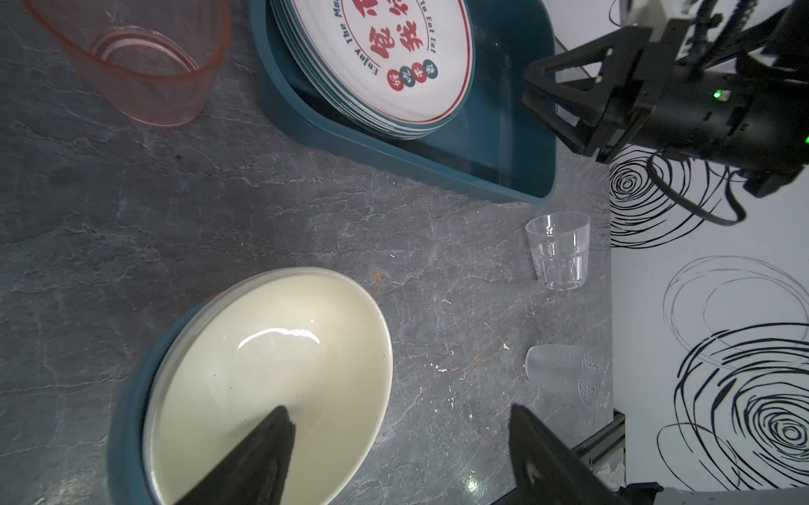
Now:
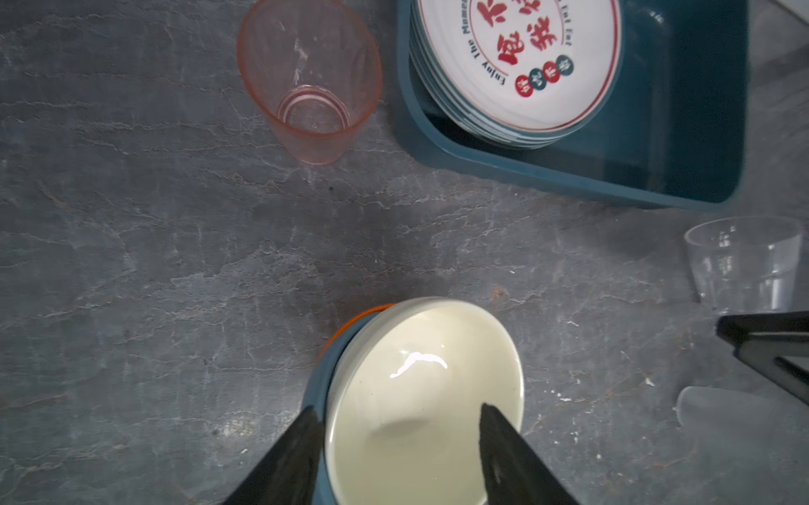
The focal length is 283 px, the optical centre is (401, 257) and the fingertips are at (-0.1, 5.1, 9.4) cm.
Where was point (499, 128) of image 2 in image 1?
[374, 115]
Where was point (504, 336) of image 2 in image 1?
[370, 305]
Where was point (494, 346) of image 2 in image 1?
[364, 316]
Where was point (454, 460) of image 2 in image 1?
[327, 441]
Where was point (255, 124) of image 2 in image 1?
[54, 61]
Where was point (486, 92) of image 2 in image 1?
[361, 79]
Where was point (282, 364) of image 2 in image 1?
[106, 374]
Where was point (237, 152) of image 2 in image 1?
[21, 94]
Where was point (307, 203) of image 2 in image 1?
[142, 171]
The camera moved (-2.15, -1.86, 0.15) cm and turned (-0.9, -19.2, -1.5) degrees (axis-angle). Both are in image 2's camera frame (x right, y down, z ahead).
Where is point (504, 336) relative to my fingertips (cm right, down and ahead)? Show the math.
In image 1: (370, 305)
Lens distortion: small
Corrected for the turn = (370, 305) rotated by (0.9, 19.2, 1.5) degrees = (465, 302)
Shift in x = 465 - 504 = -39 px
Pixels from centre = 465 - 401 = 64 px
Depth = (focal length * move right - pixels from centre * move ahead) / shift = (283 * (-2.15) - 64 * 0.15) / (-39) = (-608.45 - 9.6) / (-39) = -618.05 / (-39) = 15.8 cm
Right of the camera ~ 5.8 cm
Down from the camera ~ 4.1 cm
Offset = (right, down, depth) - fingertips = (5.8, 4.1, 15.8) - (-0.1, 5.1, 9.4) = (5.9, -1.0, 6.4) cm
Between the fingers? no
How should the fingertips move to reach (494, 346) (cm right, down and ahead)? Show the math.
In image 1: (364, 316)
Lens distortion: small
Corrected for the turn = (364, 316) rotated by (0.9, 19.2, 1.5) degrees = (458, 312)
Shift in x = 458 - 494 = -36 px
Pixels from centre = 458 - 401 = 57 px
Depth = (focal length * move right - pixels from centre * move ahead) / shift = (283 * (-2.15) - 57 * 0.15) / (-36) = (-608.45 - 8.55) / (-36) = -617 / (-36) = 17.1 cm
Right of the camera ~ 5.6 cm
Down from the camera ~ 5.0 cm
Offset = (right, down, depth) - fingertips = (5.6, 5.0, 17.1) - (-0.1, 5.1, 9.4) = (5.7, -0.1, 7.7) cm
Between the fingers? no
